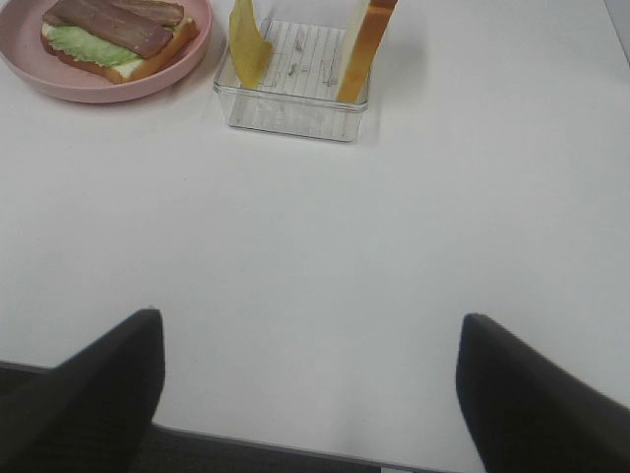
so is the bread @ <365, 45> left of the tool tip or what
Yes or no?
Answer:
no
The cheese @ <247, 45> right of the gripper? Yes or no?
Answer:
no
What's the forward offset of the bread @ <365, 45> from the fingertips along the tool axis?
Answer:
33.5 centimeters forward.
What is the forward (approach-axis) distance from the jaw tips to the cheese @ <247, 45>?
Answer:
39.8 centimeters from the fingertips.
